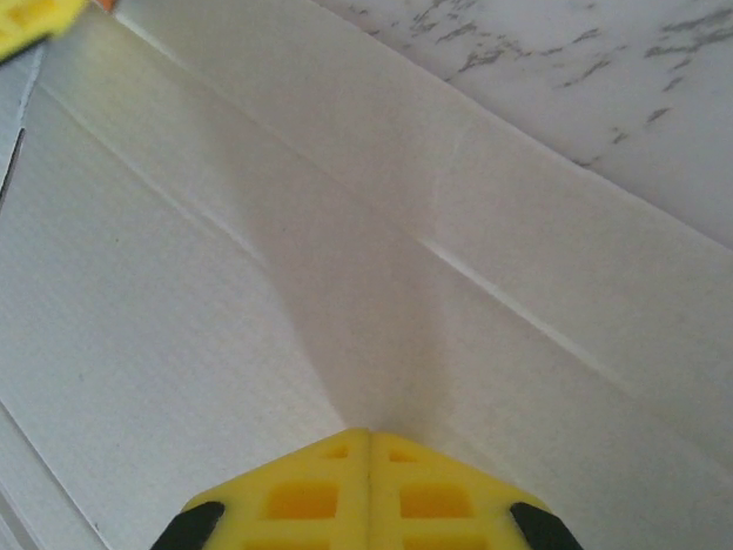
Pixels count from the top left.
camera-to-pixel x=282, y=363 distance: 10.5 cm
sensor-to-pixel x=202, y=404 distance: 11.7 cm
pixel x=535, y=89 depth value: 7.9 cm
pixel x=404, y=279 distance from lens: 9.1 cm
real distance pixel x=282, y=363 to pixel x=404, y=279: 3.6 cm
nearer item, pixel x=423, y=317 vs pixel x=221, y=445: Pixel x=423, y=317
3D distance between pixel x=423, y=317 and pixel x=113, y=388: 9.6 cm
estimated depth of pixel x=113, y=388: 13.2 cm
